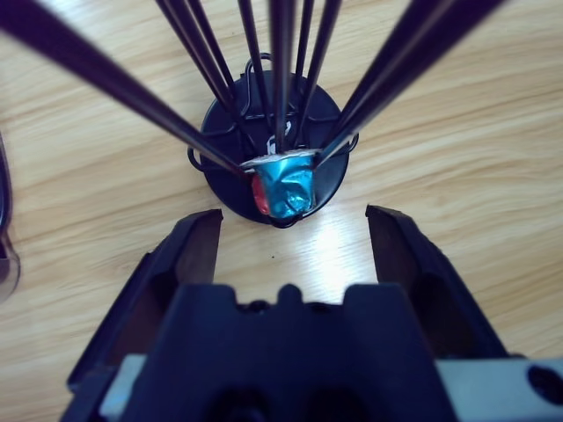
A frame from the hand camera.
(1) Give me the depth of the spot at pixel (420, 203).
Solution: 20.9 centimetres
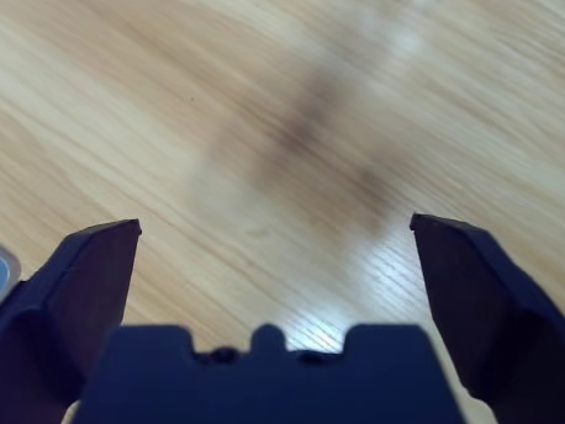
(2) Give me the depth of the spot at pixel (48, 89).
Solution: 24.1 centimetres
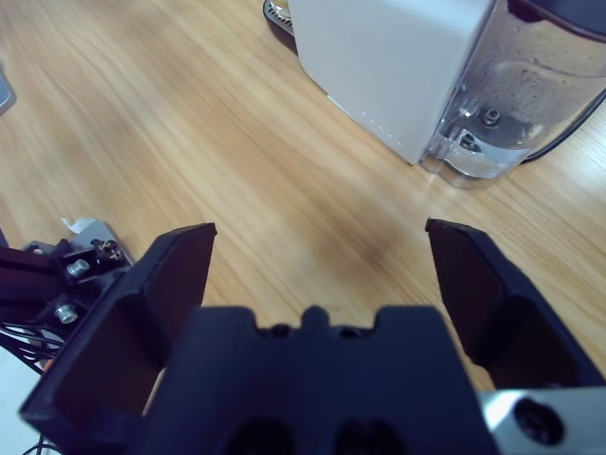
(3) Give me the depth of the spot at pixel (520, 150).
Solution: 20.5 centimetres
